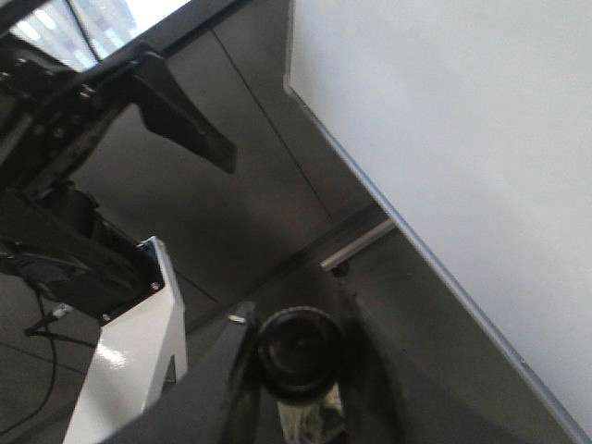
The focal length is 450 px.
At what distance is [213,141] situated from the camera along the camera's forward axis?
10.71 inches

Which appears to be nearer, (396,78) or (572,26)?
(572,26)

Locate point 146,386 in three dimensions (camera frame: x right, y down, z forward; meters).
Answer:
(-0.160, 0.192, 0.503)

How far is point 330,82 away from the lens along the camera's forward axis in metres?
0.658

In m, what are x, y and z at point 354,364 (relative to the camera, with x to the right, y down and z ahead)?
(0.011, 0.027, 0.081)

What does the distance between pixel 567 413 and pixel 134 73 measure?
1.455 feet

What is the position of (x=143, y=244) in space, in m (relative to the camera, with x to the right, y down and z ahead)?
(-0.196, 0.044, 0.599)

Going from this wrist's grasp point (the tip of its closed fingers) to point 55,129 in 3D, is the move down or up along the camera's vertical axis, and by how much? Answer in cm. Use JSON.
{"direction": "up", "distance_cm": 7.6}

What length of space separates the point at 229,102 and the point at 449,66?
56.4cm

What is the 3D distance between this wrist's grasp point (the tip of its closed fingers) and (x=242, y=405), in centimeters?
4.8

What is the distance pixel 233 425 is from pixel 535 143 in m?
0.371

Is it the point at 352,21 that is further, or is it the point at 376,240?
the point at 376,240

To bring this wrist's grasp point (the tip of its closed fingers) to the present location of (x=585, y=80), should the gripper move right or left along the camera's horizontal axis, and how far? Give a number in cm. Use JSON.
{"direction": "right", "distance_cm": 20.0}

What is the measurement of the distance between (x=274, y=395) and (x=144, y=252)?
21.13 inches

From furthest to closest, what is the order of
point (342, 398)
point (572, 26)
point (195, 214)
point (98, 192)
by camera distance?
point (195, 214) > point (98, 192) > point (572, 26) > point (342, 398)

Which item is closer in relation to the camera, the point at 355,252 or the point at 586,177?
the point at 586,177

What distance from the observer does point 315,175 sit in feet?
3.759

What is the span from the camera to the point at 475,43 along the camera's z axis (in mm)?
398

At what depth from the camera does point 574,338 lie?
37.4 cm

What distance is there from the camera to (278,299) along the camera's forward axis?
4.411 ft

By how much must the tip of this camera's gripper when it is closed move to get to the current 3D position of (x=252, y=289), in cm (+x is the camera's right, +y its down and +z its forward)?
(-12.4, 20.4, 126.5)

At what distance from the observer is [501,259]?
0.430 meters

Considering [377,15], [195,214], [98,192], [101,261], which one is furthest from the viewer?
[195,214]

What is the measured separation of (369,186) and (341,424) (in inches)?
22.67

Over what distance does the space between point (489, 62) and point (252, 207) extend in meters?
0.820

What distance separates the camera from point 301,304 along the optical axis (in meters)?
1.312

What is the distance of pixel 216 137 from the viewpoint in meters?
0.274
